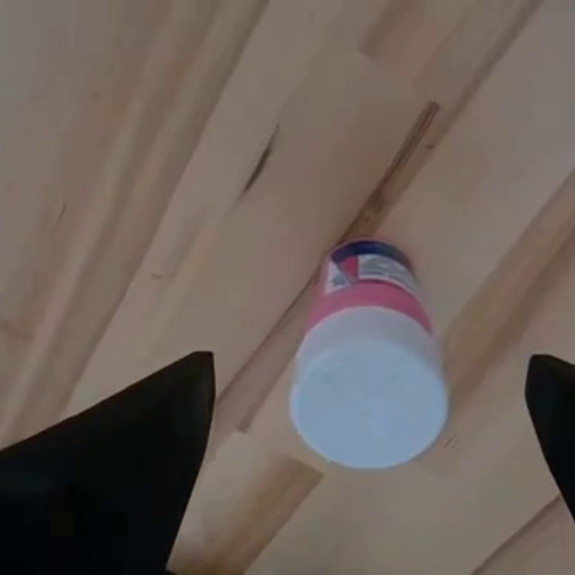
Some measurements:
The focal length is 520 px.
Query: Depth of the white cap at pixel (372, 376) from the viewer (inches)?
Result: 4.6 in
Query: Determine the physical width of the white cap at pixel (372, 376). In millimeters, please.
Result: 35 mm
